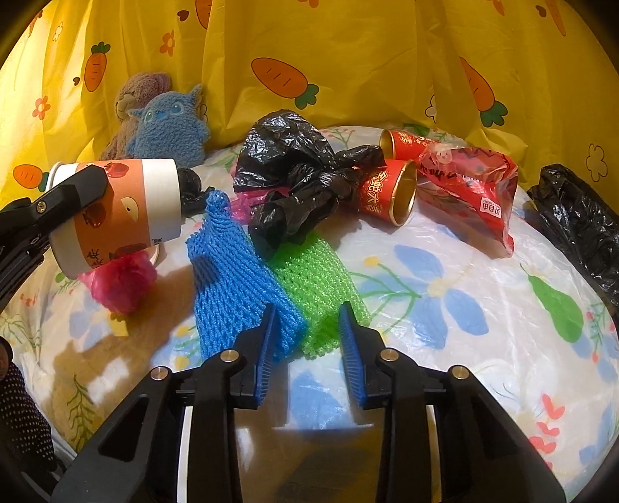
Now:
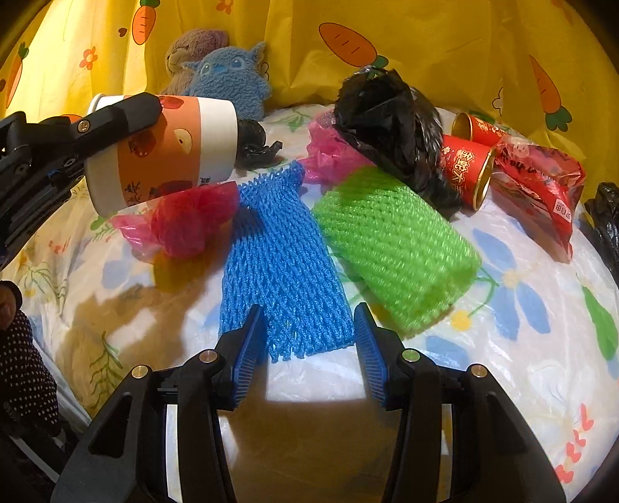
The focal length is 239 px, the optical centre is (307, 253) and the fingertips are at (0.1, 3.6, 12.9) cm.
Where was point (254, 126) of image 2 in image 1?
[188, 174]
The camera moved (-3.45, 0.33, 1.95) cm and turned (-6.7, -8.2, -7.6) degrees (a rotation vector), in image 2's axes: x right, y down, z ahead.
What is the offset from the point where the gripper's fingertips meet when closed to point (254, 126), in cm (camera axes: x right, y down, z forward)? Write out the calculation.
In image 1: (188, 174)
Lens distortion: too large to triangulate
Estimated depth ≈ 25.5 cm
Right of the camera ≈ -6.5 cm
Down from the camera ≈ -15.3 cm
Offset = (right, down, depth) - fingertips = (-6.5, -15.3, 25.5) - (0.1, 3.6, 12.9) = (-6.6, -18.9, 12.6) cm
Would the fingertips close on that exact spot? no
